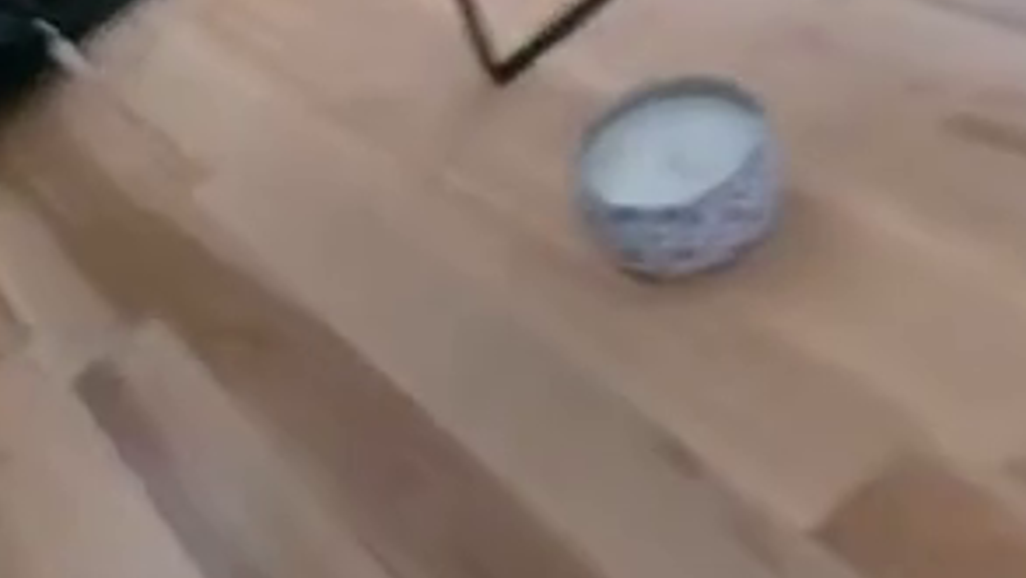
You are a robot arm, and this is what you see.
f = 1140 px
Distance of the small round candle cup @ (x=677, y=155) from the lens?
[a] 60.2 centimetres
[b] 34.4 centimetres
[b] 34.4 centimetres
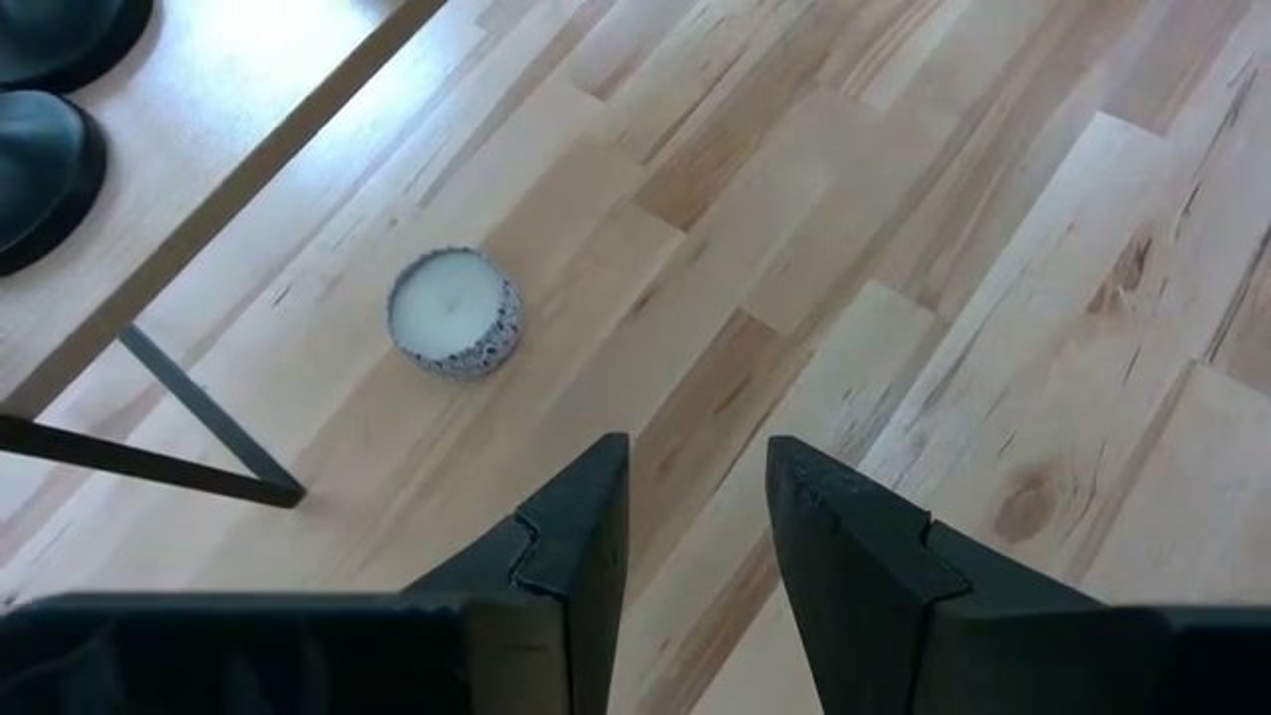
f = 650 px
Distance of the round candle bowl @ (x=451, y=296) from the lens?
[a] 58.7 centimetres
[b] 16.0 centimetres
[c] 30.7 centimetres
[c] 30.7 centimetres
